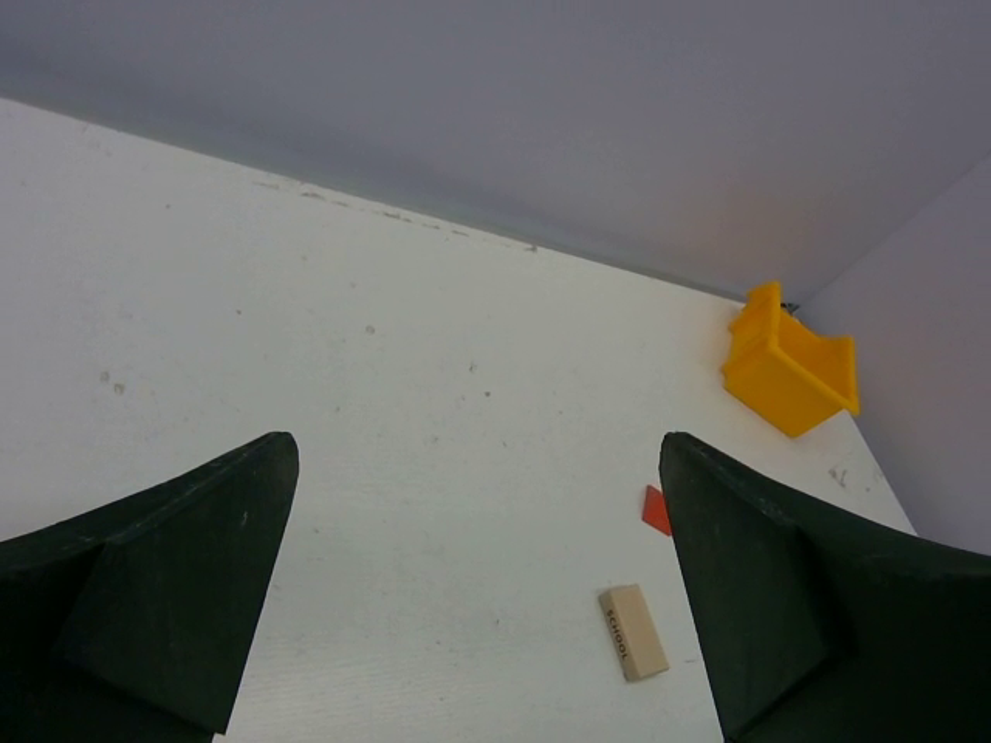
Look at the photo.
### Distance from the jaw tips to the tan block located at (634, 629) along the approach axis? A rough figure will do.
0.07 m.

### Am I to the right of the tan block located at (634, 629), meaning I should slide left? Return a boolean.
false

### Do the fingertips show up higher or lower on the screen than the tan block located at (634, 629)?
Higher.

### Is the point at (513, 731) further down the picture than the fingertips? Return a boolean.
True.

